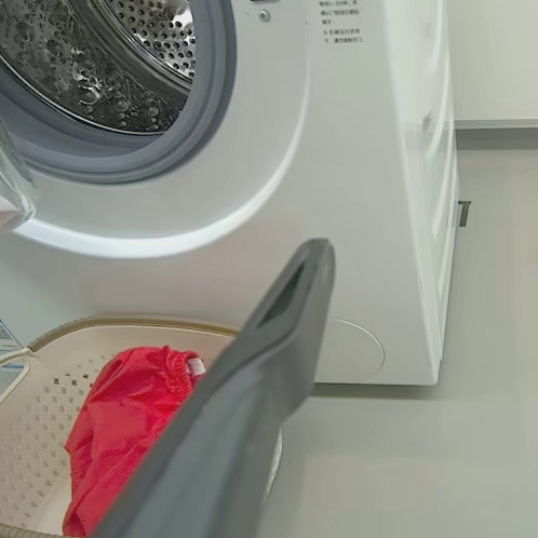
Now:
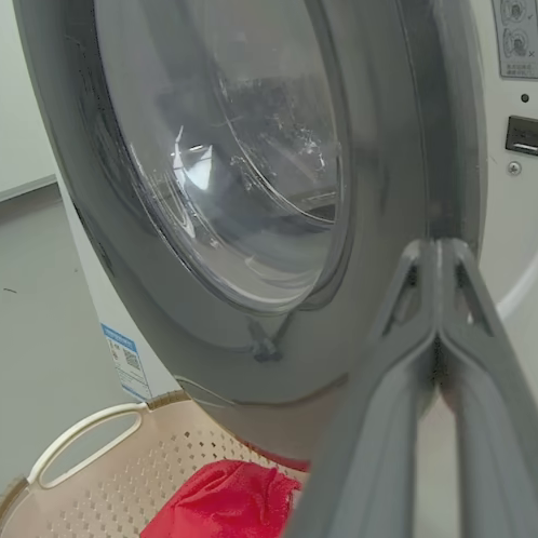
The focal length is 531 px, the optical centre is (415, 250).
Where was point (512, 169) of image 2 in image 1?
[262, 16]
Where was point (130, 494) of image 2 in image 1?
[44, 430]
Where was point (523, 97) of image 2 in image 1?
out of view
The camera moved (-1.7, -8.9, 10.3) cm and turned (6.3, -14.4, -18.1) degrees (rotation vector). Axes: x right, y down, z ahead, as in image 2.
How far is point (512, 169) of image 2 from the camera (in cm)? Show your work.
Match in image 1: (262, 16)
Lens distortion: small
With the camera's turn undone = (262, 16) rotated by (-6.3, 14.4, 18.1) degrees = (466, 74)
Parallax in y = 74 - 169 = -95 px
Pixels from centre = 74 - 250 = -176 px
Depth = (focal length * move down - pixels from centre * move ahead) / parallax = (531 * (-8.9) - (-176) * 10.3) / (-95) = (-4725.9 - (-1812.8)) / (-95) = -2913.1 / (-95) = 30.7 cm
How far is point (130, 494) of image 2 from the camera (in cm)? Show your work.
Match in image 1: (44, 430)
Lens distortion: small
With the camera's turn undone = (44, 430) rotated by (-6.3, 14.4, 18.1) degrees = (167, 374)
Parallax in y = 374 - 494 = -120 px
Pixels from centre = 374 - 250 = 124 px
Depth = (focal length * move down - pixels from centre * move ahead) / parallax = (531 * (-8.9) - 124 * 10.3) / (-120) = (-4725.9 - 1277.2) / (-120) = -6003.1 / (-120) = 50.0 cm
